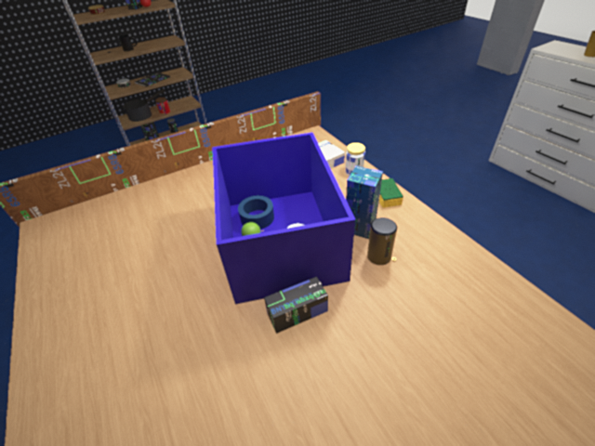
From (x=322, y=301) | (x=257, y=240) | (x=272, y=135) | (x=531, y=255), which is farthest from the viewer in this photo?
(x=531, y=255)

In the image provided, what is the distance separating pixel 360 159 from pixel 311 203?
231 mm

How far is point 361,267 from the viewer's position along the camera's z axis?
92.5cm

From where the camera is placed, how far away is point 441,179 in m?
2.18

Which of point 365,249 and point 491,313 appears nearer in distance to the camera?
point 491,313

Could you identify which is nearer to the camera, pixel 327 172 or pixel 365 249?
pixel 327 172

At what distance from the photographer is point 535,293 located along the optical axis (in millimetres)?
836

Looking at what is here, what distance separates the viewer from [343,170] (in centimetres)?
125.6

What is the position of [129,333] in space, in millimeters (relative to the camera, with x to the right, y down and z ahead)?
(-400, 263, 817)

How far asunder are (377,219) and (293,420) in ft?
1.62

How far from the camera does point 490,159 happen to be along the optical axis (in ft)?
7.52

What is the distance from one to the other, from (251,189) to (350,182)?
0.36 metres

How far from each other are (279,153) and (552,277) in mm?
1440

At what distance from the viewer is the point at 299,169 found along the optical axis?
3.602 ft

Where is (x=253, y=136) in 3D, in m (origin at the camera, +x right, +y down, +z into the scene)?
(-0.179, -0.352, 1.386)

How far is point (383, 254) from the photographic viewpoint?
889mm

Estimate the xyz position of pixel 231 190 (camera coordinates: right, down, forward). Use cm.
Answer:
(-21.1, -10.3, 110.1)

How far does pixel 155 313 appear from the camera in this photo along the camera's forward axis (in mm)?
853

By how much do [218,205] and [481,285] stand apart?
67.9 cm

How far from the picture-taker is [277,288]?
0.85 metres

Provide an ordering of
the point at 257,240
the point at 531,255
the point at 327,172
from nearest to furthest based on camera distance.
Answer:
the point at 257,240
the point at 327,172
the point at 531,255

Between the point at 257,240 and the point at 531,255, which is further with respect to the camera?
the point at 531,255

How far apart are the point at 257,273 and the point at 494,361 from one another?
1.779 feet
